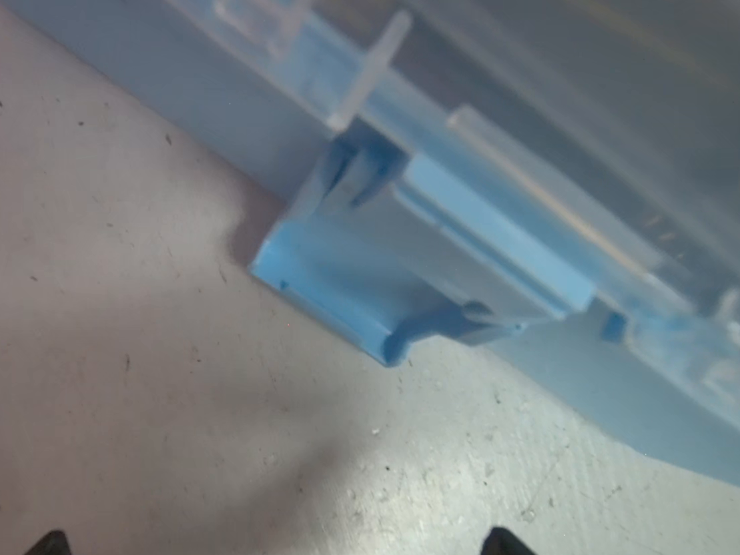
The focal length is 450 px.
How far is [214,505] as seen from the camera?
114 mm

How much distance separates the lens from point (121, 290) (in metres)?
0.11

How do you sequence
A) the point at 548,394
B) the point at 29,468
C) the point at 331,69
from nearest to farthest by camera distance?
the point at 331,69 < the point at 29,468 < the point at 548,394

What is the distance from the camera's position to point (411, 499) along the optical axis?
5.34 inches

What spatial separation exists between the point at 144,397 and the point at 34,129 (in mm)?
72

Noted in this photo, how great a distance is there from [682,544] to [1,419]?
21.2 centimetres

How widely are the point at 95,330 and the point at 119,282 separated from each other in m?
0.01

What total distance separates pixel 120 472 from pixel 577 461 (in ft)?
0.46

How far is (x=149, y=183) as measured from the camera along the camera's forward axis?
11.3cm

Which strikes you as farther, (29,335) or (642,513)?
(642,513)

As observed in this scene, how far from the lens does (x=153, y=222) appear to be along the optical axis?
0.370 feet

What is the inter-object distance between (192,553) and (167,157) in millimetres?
102

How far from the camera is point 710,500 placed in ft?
0.57

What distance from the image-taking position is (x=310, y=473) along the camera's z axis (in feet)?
0.41

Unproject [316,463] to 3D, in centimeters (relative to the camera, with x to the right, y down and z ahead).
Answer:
(-1.6, 5.0, 12.6)

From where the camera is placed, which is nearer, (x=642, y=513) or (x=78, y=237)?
(x=78, y=237)

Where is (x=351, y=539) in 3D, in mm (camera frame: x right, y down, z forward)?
(-6, 71, 128)

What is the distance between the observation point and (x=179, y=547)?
0.11 metres

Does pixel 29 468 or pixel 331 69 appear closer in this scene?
pixel 331 69

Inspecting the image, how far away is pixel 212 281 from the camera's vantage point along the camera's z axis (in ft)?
0.39

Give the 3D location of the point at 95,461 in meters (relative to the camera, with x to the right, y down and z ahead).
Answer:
(-0.072, 0.045, 0.103)

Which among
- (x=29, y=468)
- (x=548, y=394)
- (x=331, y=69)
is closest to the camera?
(x=331, y=69)
